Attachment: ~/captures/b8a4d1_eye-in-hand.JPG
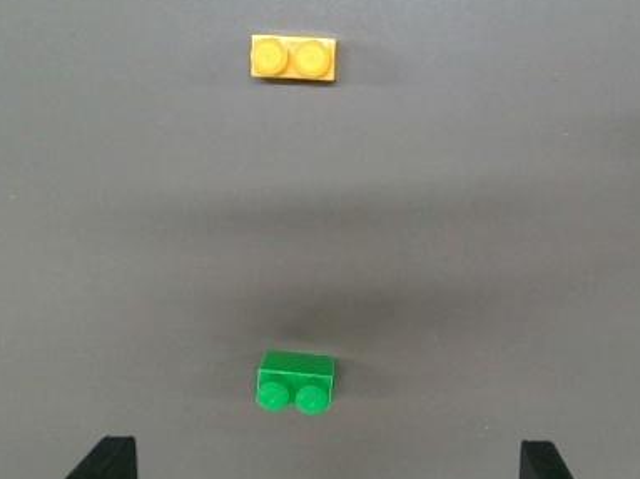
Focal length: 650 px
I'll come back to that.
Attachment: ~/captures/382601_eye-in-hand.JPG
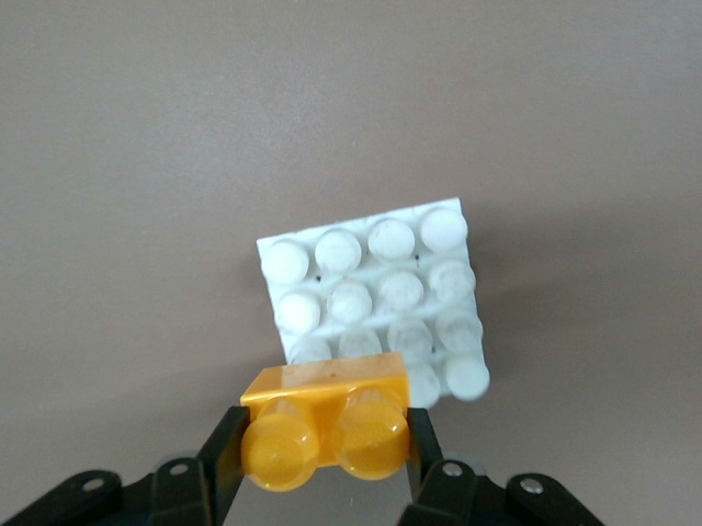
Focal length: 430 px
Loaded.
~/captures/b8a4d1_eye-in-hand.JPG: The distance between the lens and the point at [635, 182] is 0.526 meters.
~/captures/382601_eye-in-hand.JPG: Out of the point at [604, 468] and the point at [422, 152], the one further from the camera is the point at [604, 468].
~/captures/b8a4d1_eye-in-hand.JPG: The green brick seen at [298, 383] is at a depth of 0.547 meters.
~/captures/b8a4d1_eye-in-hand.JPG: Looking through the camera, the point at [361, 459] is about 0.611 meters away.
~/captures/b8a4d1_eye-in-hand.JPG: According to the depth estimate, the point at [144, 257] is 0.570 meters from the camera.
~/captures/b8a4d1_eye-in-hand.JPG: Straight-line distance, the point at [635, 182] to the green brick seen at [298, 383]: 0.330 meters.
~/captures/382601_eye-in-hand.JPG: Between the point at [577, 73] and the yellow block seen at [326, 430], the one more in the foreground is the yellow block seen at [326, 430].
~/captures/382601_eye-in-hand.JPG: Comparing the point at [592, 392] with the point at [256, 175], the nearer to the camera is the point at [256, 175].
